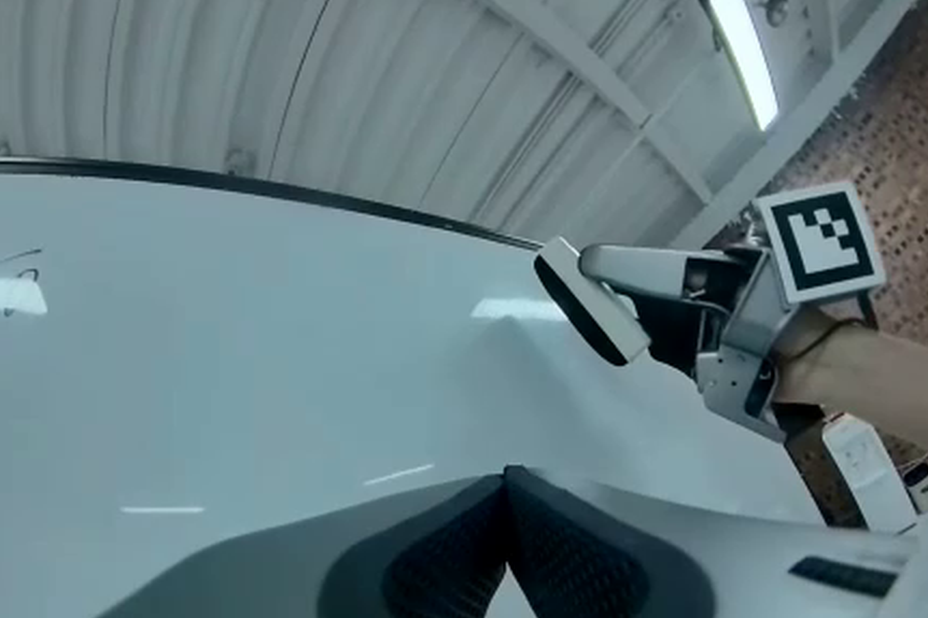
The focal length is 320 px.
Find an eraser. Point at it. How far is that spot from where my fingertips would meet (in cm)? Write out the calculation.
Where the fingertips would meet: at (518, 465), depth ≈ 11.0 cm
Eraser: at (593, 306), depth ≈ 23.1 cm
Forward = object depth - fingertip depth = 23.1 - 11.0 = 12.1 cm
Right of the fingertips ≈ 6.3 cm
Down from the fingertips ≈ -6.1 cm
Total distance = sqrt(forward^2 + right^2 + down^2) = sqrt(12.1^2 + 6.3^2 + (-6.1)^2) = 14.9 cm
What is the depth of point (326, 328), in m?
0.171
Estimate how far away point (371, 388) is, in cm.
16.4
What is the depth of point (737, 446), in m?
0.359
